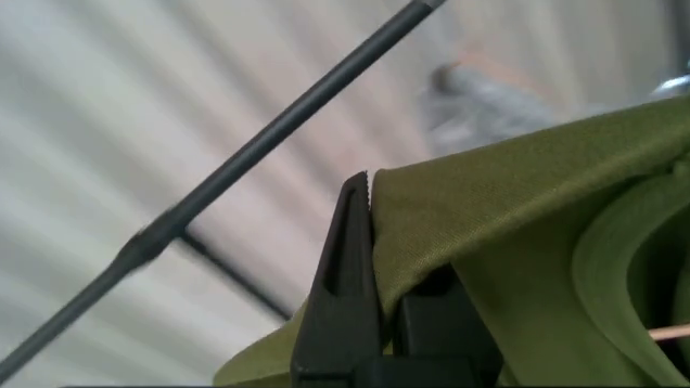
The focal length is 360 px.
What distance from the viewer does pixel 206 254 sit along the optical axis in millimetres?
425

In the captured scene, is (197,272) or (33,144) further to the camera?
(197,272)

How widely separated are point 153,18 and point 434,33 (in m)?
0.773

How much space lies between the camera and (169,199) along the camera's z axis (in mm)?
1021

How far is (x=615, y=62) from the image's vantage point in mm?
1353

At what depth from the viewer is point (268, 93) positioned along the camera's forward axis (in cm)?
102.2

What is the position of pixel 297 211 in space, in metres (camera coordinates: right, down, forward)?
(-0.160, 0.061, 1.209)

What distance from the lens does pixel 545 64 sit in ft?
4.097

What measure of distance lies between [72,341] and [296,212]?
803 millimetres

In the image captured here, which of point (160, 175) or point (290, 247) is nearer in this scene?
point (160, 175)

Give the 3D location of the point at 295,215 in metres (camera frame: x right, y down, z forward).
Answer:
(-0.168, 0.072, 1.212)

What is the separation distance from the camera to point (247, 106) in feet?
3.338

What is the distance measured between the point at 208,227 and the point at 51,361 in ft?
2.087

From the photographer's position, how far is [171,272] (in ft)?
3.718

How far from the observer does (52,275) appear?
3.364 feet

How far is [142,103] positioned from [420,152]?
867mm

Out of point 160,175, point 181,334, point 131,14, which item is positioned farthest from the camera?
point 181,334

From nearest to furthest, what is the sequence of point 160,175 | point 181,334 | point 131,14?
point 131,14, point 160,175, point 181,334

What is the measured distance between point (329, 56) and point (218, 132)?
388 millimetres

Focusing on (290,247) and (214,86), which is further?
(290,247)

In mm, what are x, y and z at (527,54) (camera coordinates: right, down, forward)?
(626, -478, 1209)

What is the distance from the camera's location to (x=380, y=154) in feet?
3.939

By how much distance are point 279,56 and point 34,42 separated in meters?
0.573
